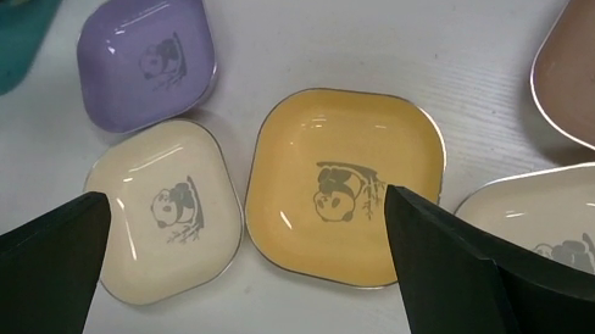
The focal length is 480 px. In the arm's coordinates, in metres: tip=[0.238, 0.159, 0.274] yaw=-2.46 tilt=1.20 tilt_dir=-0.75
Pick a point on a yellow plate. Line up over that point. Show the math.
Yellow plate: pixel (332, 146)
Going straight down, the gripper lands at: (365, 250)
Offset right in the picture ≈ -0.020 m
Offset up in the picture ≈ 0.083 m
Picture right, in the arm's axes = (cos(yaw), sin(yaw)) = (cos(-2.46), sin(-2.46)) = (-0.777, -0.630)
Picture up, in the arm's axes = (-sin(yaw), cos(yaw)) = (0.630, -0.777)
Move = offset right × picture right + offset up × picture up = -0.020 × (-0.777, -0.630) + 0.083 × (0.630, -0.777) = (0.068, -0.052) m
Target = tip + move = (0.238, 0.159) + (0.068, -0.052) = (0.306, 0.107) m
Length of the move = √(0.068² + (-0.052)²) = 0.086 m
Lined up to begin with (within 0.02 m)? 0.086 ≥ 0.02, so no
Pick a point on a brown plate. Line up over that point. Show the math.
Brown plate: pixel (593, 63)
Going straight down, the gripper lands at: (365, 250)
Offset right in the picture ≈ 0.175 m
Offset up in the picture ≈ 0.126 m
Picture right, in the arm's axes = (cos(yaw), sin(yaw)) = (cos(-2.46), sin(-2.46)) = (-0.777, -0.630)
Picture up, in the arm's axes = (-sin(yaw), cos(yaw)) = (0.630, -0.777)
Move = offset right × picture right + offset up × picture up = 0.175 × (-0.777, -0.630) + 0.126 × (0.630, -0.777) = (-0.057, -0.208) m
Target = tip + move = (0.238, 0.159) + (-0.057, -0.208) = (0.181, -0.049) m
Length of the move = √((-0.057)² + (-0.208)²) = 0.216 m
Lined up to begin with (within 0.02 m)? 0.216 ≥ 0.02, so no
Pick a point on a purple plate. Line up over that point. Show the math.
Purple plate: pixel (145, 49)
Going straight down, the gripper lands at: (365, 250)
Offset right in the picture ≈ -0.203 m
Offset up in the picture ≈ 0.202 m
Picture right, in the arm's axes = (cos(yaw), sin(yaw)) = (cos(-2.46), sin(-2.46)) = (-0.777, -0.630)
Picture up, in the arm's axes = (-sin(yaw), cos(yaw)) = (0.630, -0.777)
Move = offset right × picture right + offset up × picture up = -0.203 × (-0.777, -0.630) + 0.202 × (0.630, -0.777) = (0.285, -0.029) m
Target = tip + move = (0.238, 0.159) + (0.285, -0.029) = (0.523, 0.130) m
Length of the move = √(0.285² + (-0.029)²) = 0.286 m
Lined up to begin with (within 0.02 m)? 0.286 ≥ 0.02, so no
